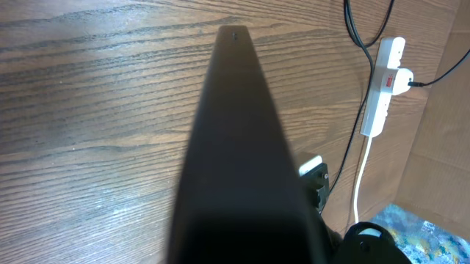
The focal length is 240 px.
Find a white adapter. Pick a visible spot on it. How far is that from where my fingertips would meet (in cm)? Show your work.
Where the fingertips would meet: pixel (233, 216), depth ~ 9.5 cm
White adapter: pixel (392, 78), depth ~ 44.8 cm
Ahead = object depth - fingertip depth = 44.8 - 9.5 = 35.3 cm
Right of the fingertips ~ 29.8 cm
Down from the fingertips ~ -13.7 cm
Straight-line distance = sqrt(ahead**2 + right**2 + down**2) = sqrt(35.3**2 + 29.8**2 + (-13.7)**2) = 48.2 cm
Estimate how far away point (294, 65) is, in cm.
34.4
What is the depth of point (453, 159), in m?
0.725
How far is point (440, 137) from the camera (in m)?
0.744
